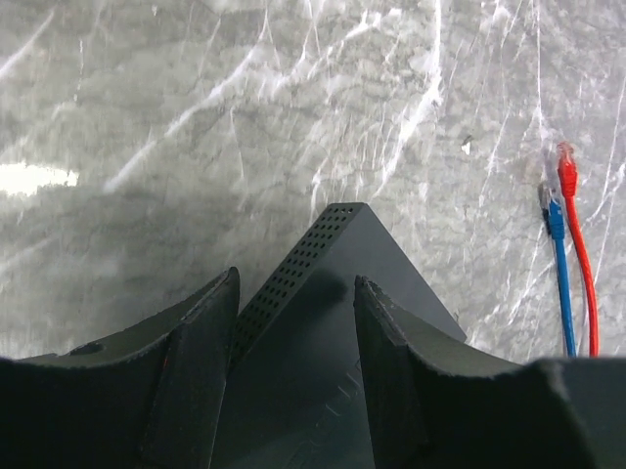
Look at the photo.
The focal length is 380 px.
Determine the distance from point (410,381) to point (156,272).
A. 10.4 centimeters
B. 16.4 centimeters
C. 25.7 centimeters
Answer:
A. 10.4 centimeters
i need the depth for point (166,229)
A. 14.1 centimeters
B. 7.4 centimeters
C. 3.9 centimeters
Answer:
A. 14.1 centimeters
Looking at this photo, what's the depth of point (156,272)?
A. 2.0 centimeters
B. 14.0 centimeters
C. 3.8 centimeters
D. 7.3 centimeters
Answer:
B. 14.0 centimeters
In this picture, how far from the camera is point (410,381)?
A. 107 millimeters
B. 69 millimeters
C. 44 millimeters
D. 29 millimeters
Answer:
B. 69 millimeters
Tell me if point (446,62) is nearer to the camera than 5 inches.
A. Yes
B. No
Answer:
B. No
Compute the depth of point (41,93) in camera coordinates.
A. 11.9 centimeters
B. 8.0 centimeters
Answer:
A. 11.9 centimeters
